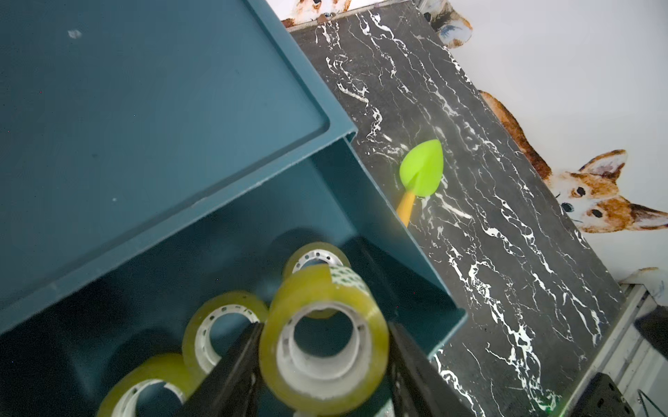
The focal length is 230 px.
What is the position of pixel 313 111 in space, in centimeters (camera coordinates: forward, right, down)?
(12.0, -0.7, -4.5)

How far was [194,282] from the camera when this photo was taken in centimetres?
14.8

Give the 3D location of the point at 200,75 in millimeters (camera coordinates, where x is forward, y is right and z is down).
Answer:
(112, -60, -57)

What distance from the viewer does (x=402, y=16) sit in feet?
1.637

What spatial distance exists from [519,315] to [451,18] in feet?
1.882

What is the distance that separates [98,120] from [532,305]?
0.550 meters

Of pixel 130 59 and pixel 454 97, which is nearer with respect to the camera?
pixel 130 59

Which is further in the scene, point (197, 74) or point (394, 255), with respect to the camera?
point (394, 255)

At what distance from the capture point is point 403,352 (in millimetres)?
78

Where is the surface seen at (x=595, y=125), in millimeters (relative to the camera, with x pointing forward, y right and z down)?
(408, 471, -128)

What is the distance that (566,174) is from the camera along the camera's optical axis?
1.536 feet

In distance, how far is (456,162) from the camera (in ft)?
1.394

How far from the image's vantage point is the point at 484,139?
45.6 cm

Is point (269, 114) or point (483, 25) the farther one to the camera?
point (483, 25)

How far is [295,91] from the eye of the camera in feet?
0.398

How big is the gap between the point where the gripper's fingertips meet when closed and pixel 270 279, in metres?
0.075

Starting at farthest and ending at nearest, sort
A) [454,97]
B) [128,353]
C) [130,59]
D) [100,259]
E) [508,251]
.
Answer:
[454,97] → [508,251] → [128,353] → [130,59] → [100,259]

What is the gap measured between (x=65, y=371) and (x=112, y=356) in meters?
0.018

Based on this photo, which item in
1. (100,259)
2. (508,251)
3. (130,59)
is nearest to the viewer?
(100,259)

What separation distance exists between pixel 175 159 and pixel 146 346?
10.9cm

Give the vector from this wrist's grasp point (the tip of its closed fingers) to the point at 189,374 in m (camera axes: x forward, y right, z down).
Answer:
(0.029, -0.073, 0.035)

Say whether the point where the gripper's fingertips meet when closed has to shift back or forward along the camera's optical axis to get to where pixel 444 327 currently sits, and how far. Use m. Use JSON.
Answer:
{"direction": "forward", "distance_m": 0.026}

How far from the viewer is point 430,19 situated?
55.6 cm

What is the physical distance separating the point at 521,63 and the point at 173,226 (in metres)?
0.629

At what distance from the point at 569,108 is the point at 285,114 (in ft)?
1.873

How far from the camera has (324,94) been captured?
0.400 ft

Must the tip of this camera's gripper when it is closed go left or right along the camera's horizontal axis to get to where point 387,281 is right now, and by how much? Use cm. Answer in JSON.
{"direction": "right", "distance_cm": 4.6}
